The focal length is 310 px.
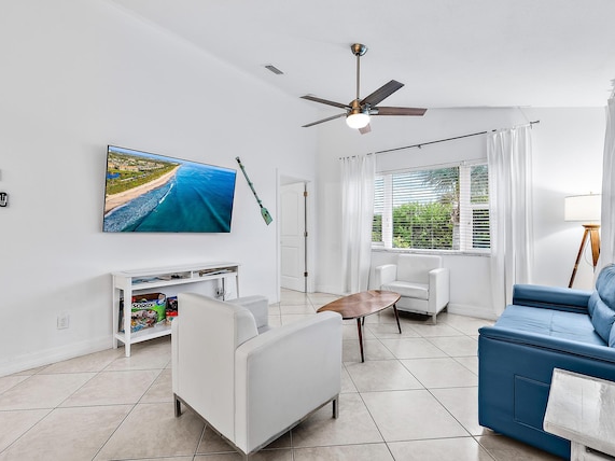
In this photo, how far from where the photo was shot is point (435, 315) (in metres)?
3.86

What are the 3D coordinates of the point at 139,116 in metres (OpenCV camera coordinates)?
(-1.75, -1.18, 3.16)

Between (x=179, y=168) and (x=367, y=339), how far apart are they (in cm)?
277

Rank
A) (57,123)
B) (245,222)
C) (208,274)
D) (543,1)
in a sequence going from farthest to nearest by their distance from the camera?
(245,222) → (208,274) → (57,123) → (543,1)

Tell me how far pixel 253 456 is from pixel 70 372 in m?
1.86

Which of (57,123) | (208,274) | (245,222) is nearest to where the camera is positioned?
(57,123)

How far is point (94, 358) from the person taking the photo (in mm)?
2736

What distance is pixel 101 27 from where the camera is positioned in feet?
9.44

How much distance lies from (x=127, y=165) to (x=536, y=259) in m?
4.68

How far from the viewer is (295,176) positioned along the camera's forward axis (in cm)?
516

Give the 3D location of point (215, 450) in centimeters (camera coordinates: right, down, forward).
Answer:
(-49, 116, 162)

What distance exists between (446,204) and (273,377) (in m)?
3.88

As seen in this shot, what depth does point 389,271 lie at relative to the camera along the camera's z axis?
14.4ft

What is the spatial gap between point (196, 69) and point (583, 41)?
3646 mm

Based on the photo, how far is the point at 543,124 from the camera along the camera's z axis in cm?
379

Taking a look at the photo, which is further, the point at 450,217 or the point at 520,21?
the point at 450,217

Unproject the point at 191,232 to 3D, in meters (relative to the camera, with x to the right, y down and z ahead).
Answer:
(-1.38, 0.02, 3.62)

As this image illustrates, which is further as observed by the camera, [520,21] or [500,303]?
[500,303]

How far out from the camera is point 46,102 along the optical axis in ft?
8.39

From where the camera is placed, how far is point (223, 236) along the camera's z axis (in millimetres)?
4057

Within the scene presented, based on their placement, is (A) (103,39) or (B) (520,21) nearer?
(B) (520,21)

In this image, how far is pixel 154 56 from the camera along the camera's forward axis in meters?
3.28

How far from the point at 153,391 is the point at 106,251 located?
1463 mm
